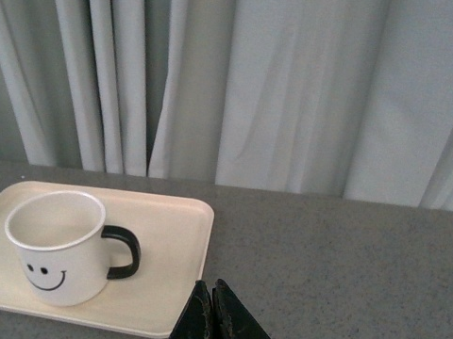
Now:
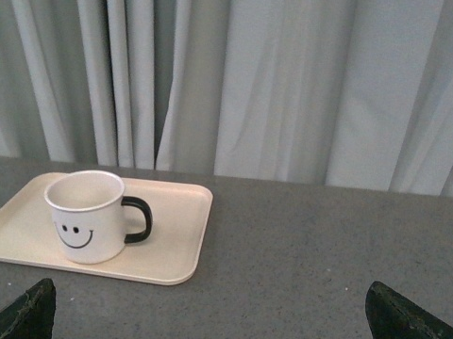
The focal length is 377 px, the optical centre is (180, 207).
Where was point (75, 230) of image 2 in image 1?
[44, 271]
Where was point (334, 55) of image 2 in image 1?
[363, 47]
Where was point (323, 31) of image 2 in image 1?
[352, 18]
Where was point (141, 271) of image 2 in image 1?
[126, 317]
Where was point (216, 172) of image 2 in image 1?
[218, 181]
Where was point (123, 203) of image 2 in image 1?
[103, 235]
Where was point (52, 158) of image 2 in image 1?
[30, 161]
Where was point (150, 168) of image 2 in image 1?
[142, 174]
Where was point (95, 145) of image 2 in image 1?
[79, 148]
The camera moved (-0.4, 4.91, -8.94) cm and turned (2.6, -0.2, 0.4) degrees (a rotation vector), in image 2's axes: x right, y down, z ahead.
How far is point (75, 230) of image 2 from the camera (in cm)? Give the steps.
Match in image 1: (44, 271)
Lens distortion: small
Corrected for the turn = (44, 271) rotated by (-2.6, 0.2, -0.4) degrees = (45, 290)
Disparity in y = 290 − 230 = 60 px
Pixels from centre = 290 − 207 = 83 px
Depth = (focal length × move down − pixels from centre × move ahead) / disparity = (377 × 4.91 − 83 × (-8.94)) / 60 = (1851.07 − (-742.02)) / 60 = 2593.09 / 60 = 43.2 cm
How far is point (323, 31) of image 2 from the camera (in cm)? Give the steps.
Match in image 1: (352, 18)
Lens distortion: small
Corrected for the turn = (352, 18) rotated by (-2.6, 0.2, -0.4) degrees = (349, 38)
Disparity in x = 349 − 323 = 26 px
Pixels from centre = 349 − 180 = 169 px
Depth = (focal length × move right − pixels from centre × move ahead) / disparity = (377 × (-0.4) − 169 × (-8.94)) / 26 = (-150.8 − (-1510.86)) / 26 = 1360.06 / 26 = 52.3 cm
